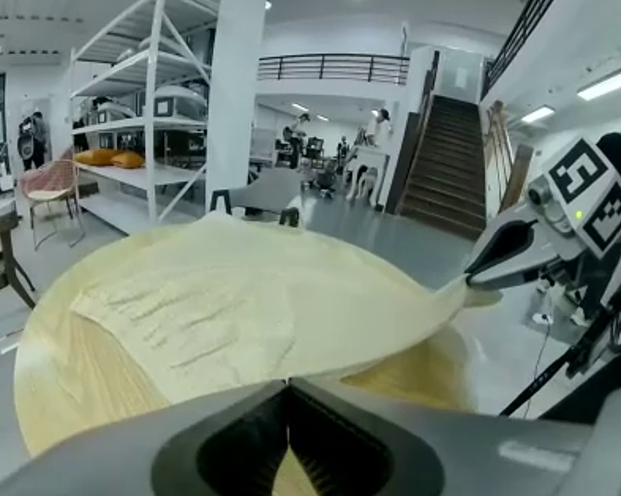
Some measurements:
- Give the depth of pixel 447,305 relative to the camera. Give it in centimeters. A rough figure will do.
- Pixel 447,305 sits about 26 cm away.
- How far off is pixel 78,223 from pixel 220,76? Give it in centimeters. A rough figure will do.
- roughly 223 cm
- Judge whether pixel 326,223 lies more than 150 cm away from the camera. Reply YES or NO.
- YES
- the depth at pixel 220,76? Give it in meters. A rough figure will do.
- Somewhere near 1.39 m.
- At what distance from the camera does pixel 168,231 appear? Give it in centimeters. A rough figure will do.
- 43 cm from the camera.
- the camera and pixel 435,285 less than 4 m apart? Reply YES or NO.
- YES
